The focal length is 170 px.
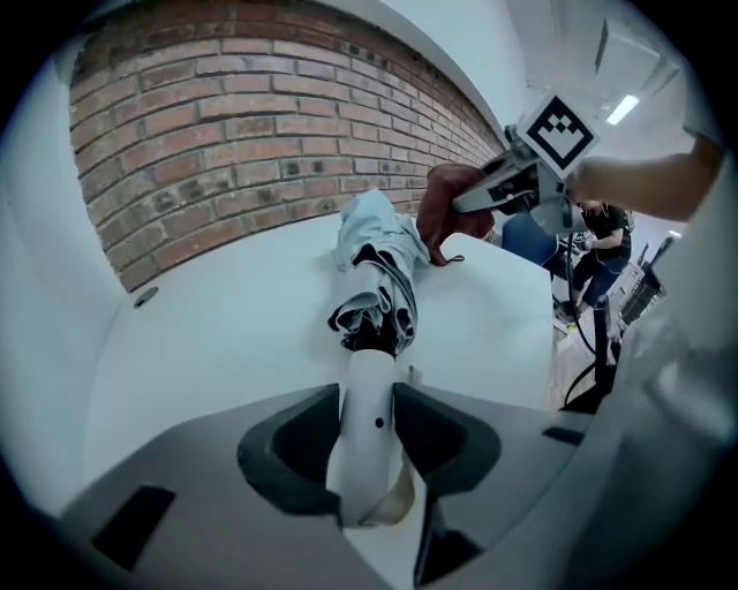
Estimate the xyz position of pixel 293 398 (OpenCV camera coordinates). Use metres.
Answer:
(-0.039, 0.054, 0.081)

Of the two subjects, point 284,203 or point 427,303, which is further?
point 284,203

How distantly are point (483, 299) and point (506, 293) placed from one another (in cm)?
5.4

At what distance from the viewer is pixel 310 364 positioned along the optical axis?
142 mm

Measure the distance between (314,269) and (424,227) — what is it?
18.5cm

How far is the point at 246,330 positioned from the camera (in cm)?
16.8

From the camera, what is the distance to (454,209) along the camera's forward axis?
8.65 inches

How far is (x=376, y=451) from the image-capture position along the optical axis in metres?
0.079

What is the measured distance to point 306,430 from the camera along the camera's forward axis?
68mm

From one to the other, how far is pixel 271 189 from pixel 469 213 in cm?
45.9

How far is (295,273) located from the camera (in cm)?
25.6

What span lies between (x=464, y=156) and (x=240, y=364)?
5.120ft

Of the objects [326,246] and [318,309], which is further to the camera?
[326,246]

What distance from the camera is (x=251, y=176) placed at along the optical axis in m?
0.331

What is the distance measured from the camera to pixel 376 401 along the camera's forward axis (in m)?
0.096

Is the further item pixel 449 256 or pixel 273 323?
pixel 449 256

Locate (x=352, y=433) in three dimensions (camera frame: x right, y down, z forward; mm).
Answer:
(-9, 80, 86)
